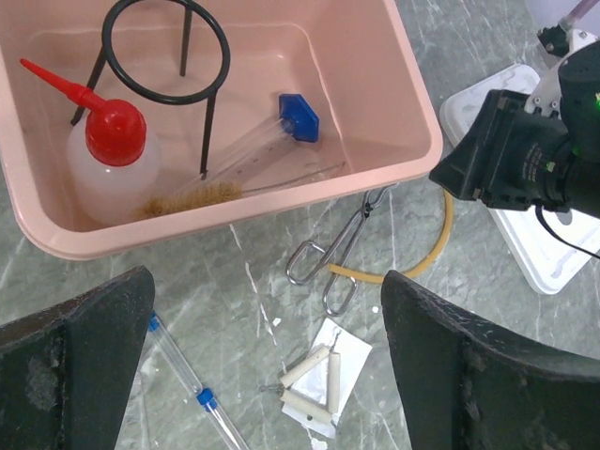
Scanning the photo from its right edge to its left, does the centre come after or before the red-capped bottle at pixel (113, 155)?
Answer: before
In normalised coordinates running from -1 at the left edge to +1 at the right edge, is the red-capped bottle at pixel (113, 155)'s horizontal coordinate positive or negative?
Answer: negative
Compared with the red-capped bottle at pixel (113, 155), does the yellow tube need the focus ring turned more toward infinity?
Answer: yes
Cutting a taut straight cable from the camera to each object, which object, the yellow tube or the red-capped bottle at pixel (113, 155), gets the shorter cable?
Answer: the red-capped bottle
Would moving the gripper left in the camera's view bring it closer to the yellow tube?
Answer: no
